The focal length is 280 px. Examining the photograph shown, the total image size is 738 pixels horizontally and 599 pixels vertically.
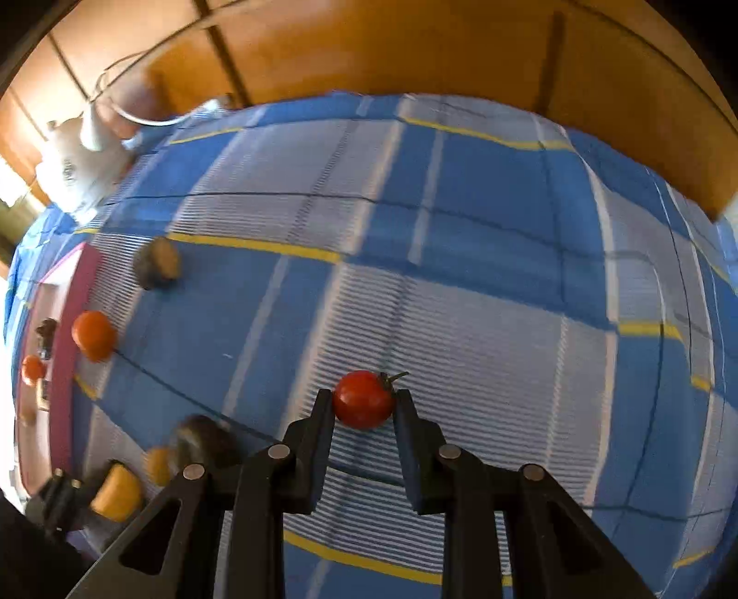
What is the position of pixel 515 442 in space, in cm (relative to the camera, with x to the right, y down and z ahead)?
(7.5, 5.9, 11.6)

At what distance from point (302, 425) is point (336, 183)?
166mm

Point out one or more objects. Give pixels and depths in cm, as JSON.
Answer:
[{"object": "small red tomato", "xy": [362, 399], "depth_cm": 11.3}]

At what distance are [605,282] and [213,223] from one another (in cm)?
28.9

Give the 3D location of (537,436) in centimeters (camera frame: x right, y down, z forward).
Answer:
(8.7, 5.8, 11.5)

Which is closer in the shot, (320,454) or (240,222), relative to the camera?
(320,454)

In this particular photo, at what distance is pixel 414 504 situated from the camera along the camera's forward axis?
68 mm

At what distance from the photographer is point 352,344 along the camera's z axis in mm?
146

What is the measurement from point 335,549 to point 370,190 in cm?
21.8

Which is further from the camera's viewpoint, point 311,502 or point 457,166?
point 457,166

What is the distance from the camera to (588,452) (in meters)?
0.105

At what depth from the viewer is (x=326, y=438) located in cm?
9.8

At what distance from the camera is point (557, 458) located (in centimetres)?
10.8

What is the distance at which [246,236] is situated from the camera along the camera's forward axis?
0.183 meters

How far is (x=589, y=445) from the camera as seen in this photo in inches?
4.18

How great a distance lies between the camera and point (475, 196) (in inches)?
6.69

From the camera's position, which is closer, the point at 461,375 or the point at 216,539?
the point at 216,539

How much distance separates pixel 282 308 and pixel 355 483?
103 millimetres
